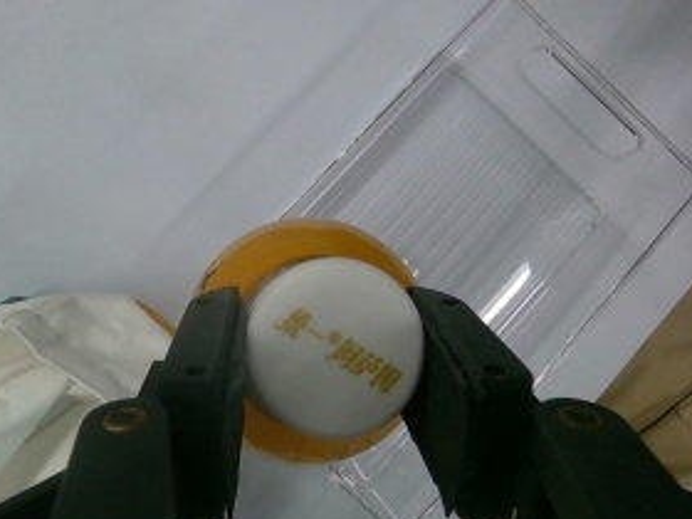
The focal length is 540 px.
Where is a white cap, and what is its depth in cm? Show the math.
Pixel: (334, 339)
Endpoints: (334, 258), (334, 436)
Size in pixels = 436 - 258 = 178 px
Actual size ≈ 3.0 cm
Depth = focal length * actual size / size in pixels = 540 * 3.0 / 178 = 9.1 cm
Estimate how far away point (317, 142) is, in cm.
34.6
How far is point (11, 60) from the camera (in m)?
0.333
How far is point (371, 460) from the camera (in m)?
0.339
